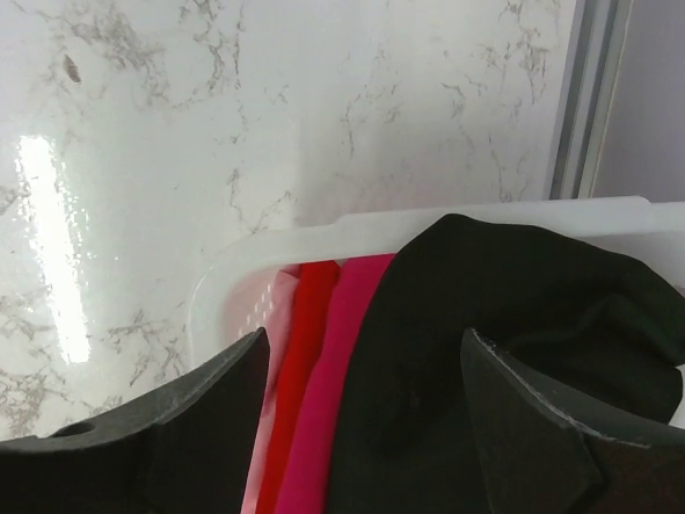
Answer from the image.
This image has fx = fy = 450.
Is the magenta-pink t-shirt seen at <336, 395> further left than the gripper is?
Yes
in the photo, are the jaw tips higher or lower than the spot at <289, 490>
The jaw tips are higher in the photo.
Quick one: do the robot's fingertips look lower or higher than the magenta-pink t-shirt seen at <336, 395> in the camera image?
The robot's fingertips are higher in the camera image.
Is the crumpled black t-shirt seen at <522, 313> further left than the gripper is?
No
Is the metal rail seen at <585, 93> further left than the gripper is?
No
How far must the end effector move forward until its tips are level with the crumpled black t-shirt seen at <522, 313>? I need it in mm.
Estimated 39 mm.
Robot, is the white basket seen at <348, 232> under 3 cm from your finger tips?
No
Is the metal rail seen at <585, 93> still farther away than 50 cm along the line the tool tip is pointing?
No
